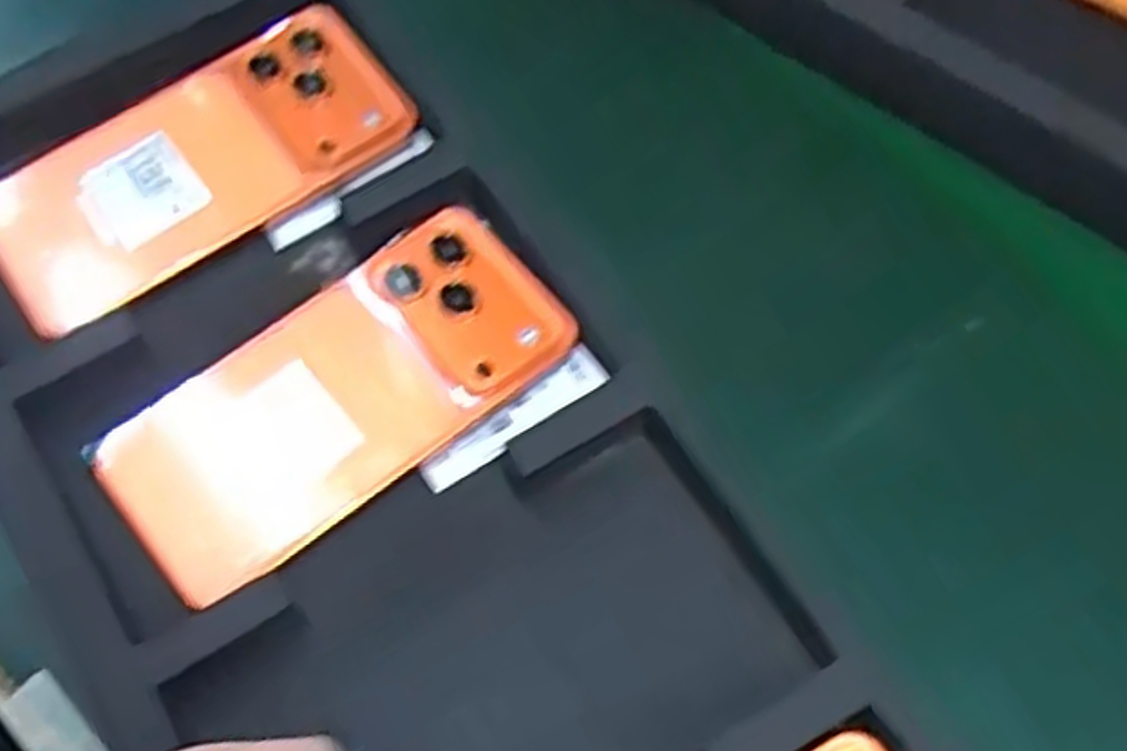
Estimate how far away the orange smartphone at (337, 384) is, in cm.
37.8
